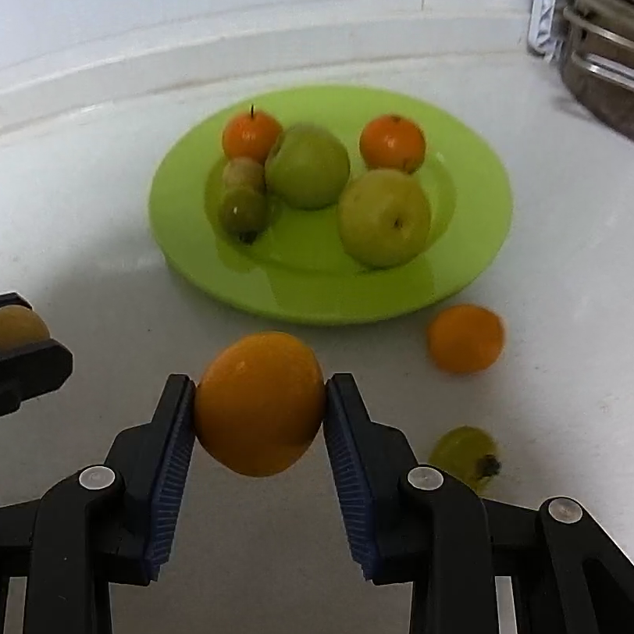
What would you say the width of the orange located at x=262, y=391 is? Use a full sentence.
Width-wise, the orange located at x=262, y=391 comes in at 3.0cm.

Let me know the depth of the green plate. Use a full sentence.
Looking through the camera, the green plate is about 24.7cm away.

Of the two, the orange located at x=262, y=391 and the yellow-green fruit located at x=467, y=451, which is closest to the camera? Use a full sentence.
Of the orange located at x=262, y=391 and the yellow-green fruit located at x=467, y=451, the camera is closer to the orange.

